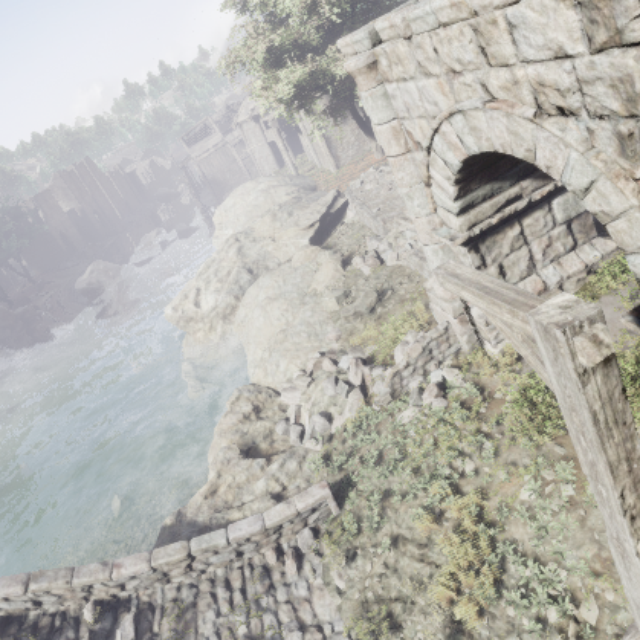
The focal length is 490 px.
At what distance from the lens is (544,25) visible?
4476 mm

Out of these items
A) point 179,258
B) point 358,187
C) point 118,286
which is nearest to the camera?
point 358,187

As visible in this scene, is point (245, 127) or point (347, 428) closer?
point (347, 428)

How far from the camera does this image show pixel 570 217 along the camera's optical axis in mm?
9312

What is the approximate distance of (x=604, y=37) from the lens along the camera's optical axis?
4.05 meters

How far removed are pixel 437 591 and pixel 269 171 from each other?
44171mm

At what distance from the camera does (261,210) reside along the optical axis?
30.1 metres

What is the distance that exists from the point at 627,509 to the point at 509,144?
13.3 feet

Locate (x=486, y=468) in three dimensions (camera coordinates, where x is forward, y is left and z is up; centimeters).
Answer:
(841, -257, -226)

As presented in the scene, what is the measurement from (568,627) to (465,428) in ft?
10.3

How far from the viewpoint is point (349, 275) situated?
16622 mm

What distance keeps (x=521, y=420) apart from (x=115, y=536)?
12.0 metres

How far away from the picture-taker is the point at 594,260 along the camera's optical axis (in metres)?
9.66

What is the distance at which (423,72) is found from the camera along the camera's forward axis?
6.74 meters

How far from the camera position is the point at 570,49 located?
4.41 metres

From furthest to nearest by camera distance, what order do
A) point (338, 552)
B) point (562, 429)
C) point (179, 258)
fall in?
point (179, 258) → point (338, 552) → point (562, 429)

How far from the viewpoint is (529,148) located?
18.7 feet

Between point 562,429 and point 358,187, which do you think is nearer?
point 562,429

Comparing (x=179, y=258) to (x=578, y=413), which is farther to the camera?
(x=179, y=258)

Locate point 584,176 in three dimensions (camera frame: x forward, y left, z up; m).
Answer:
(5.20, -2.70, 1.52)

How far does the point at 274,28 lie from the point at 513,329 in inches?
988

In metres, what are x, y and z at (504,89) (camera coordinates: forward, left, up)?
(5.50, -2.08, 2.64)

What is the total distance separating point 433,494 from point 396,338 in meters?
4.44
